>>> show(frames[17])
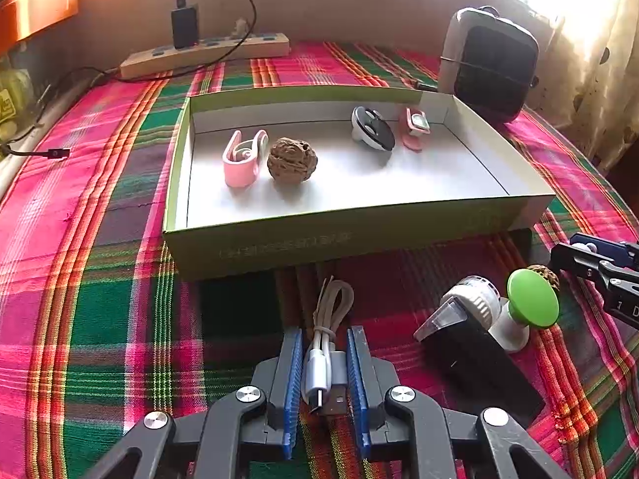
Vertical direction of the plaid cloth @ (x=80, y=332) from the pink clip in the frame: down
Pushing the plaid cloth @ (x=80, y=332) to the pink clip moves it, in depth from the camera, farther
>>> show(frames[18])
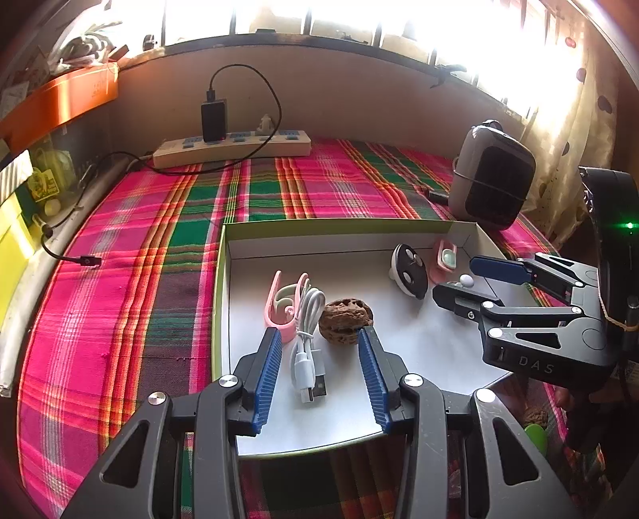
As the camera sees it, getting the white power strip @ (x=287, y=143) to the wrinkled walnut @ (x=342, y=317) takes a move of 6.3 cm right, 22.4 cm down and 20.6 cm back.
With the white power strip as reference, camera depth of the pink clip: closer.
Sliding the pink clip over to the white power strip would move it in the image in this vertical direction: up.
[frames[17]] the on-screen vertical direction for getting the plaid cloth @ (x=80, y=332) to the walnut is up
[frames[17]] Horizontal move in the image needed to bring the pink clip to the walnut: left.
